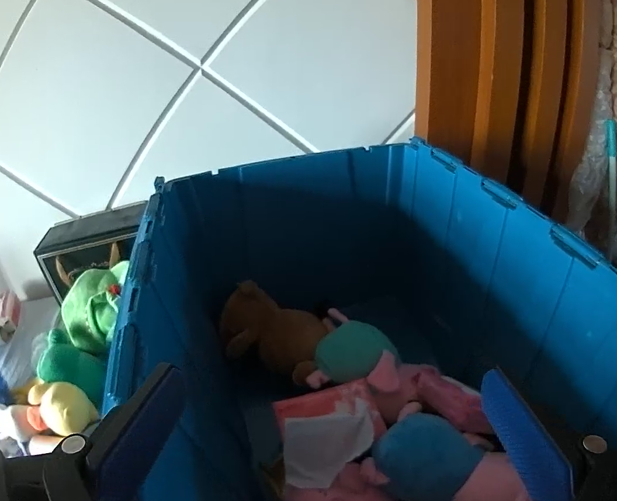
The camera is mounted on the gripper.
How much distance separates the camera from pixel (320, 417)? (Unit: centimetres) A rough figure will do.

It's 34 centimetres away.

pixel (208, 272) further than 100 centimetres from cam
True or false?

false

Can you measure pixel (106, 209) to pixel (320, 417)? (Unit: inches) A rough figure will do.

I'd say 26 inches.

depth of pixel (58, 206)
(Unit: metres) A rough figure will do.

Estimated at 0.69 metres.

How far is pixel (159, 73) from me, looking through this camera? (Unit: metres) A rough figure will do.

It's roughly 0.61 metres from the lens.

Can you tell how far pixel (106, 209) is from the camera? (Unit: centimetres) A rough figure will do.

Pixel (106, 209) sits about 72 centimetres away.

